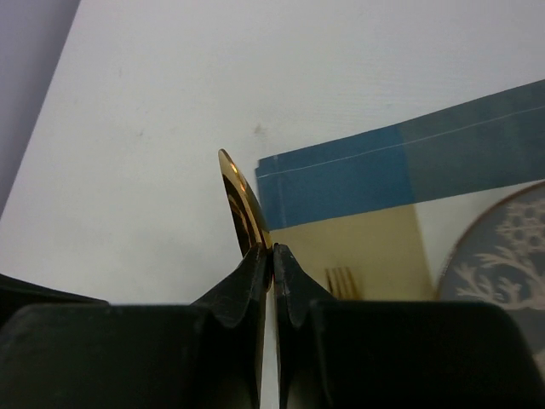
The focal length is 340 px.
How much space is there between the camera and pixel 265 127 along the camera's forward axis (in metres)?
0.38

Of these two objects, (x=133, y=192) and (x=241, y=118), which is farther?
(x=133, y=192)

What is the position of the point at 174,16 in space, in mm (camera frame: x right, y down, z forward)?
(-142, -278, 495)

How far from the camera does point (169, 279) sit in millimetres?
389

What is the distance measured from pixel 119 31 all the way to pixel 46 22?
193 mm

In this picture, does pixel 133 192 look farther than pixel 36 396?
Yes

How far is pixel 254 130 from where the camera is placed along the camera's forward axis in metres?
0.38

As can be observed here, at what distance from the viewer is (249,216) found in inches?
5.58

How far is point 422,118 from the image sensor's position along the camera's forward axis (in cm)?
30.2

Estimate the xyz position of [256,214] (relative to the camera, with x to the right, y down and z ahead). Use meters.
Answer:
(-0.005, 0.005, 0.144)

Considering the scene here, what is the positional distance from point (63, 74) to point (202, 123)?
0.36 m

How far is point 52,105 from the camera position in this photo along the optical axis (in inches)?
23.25

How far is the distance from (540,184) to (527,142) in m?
0.04

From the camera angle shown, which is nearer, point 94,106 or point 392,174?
point 392,174

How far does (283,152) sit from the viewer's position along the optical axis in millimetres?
360

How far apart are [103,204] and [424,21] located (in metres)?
0.45

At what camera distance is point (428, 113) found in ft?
0.99

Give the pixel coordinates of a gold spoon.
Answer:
(238, 200)
